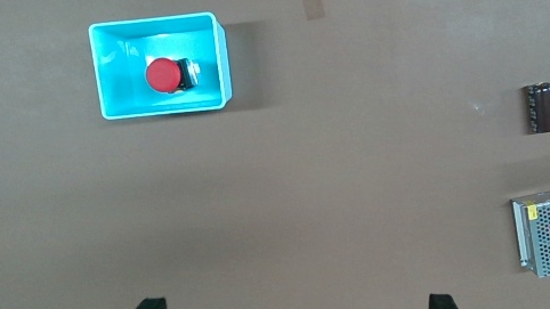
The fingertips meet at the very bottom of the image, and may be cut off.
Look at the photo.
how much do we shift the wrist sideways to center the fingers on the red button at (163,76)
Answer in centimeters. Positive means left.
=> 17.5
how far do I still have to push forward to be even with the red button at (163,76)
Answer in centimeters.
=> 33.9
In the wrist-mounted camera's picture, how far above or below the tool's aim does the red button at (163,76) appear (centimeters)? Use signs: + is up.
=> 10.3
